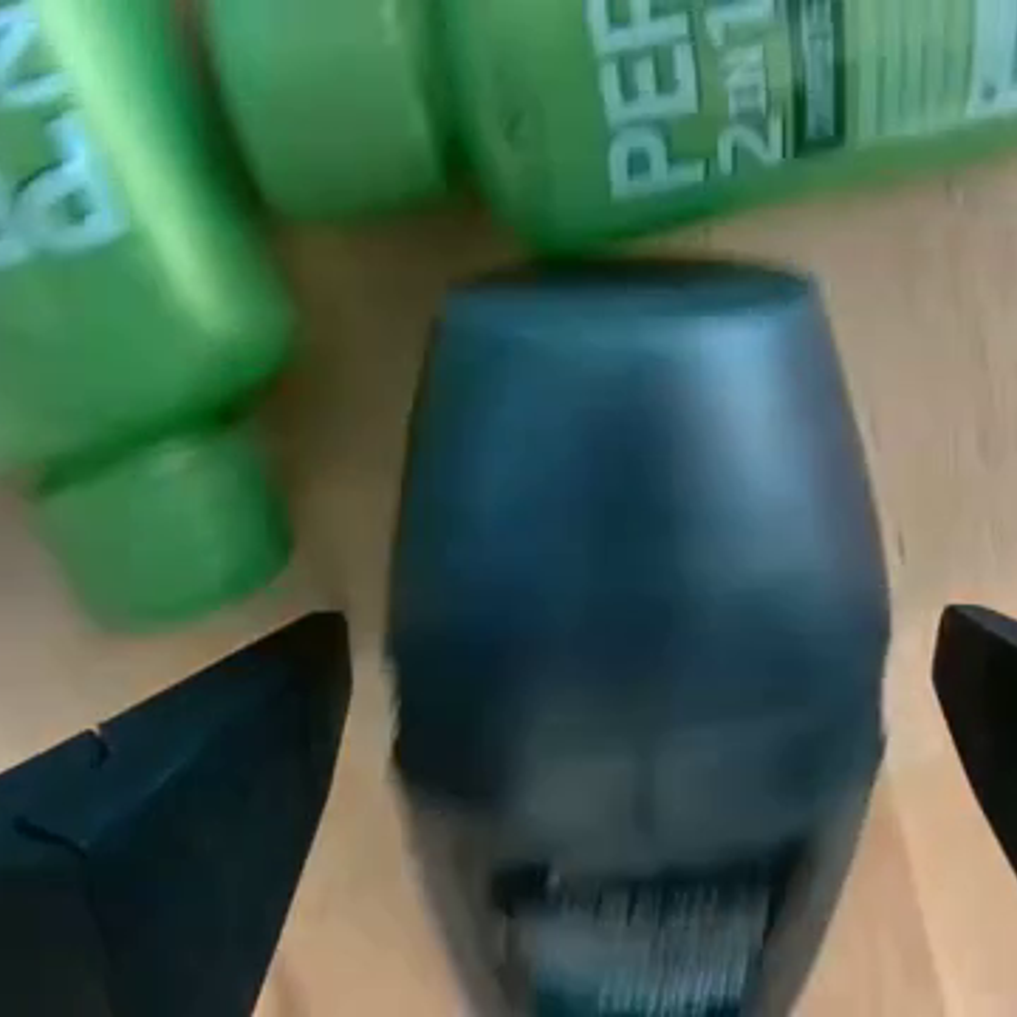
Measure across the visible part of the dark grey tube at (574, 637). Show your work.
Real size ~ 4.6 cm
Endpoints: (388, 637), (888, 637)
Apparent size = 888 - 388 = 500 px
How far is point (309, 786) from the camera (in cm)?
9.3
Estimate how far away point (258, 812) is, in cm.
8.2
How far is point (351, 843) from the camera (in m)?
0.131
